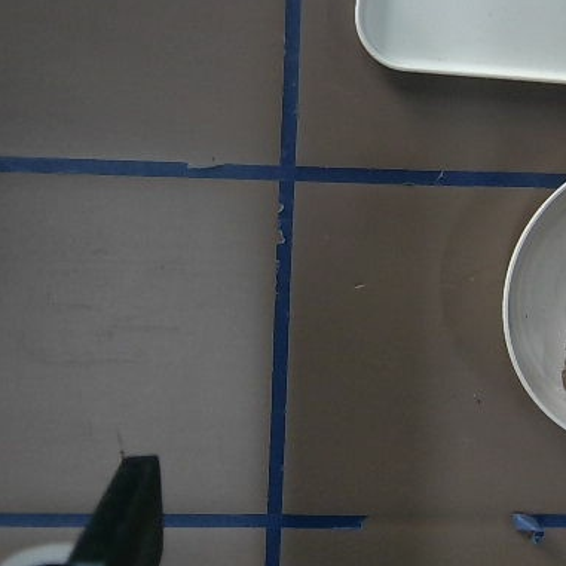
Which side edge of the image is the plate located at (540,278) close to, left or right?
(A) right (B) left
(A)

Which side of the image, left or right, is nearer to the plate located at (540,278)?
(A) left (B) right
(B)

